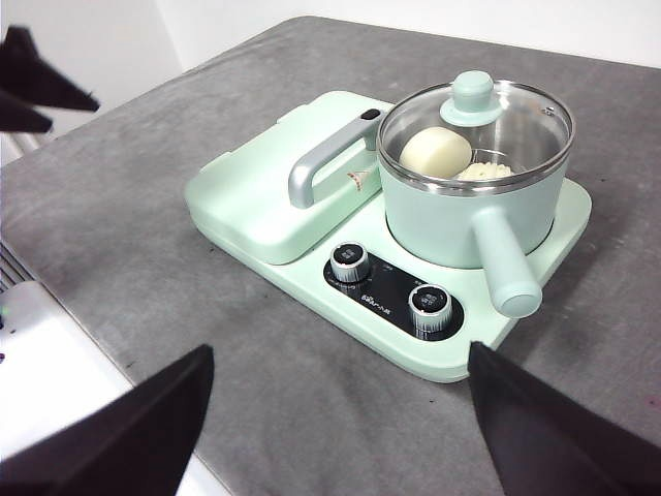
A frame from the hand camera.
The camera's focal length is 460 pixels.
> How far are the fingers' ends from the mint-green cooking appliance at x=310, y=284 in mm?
About 292 millimetres.
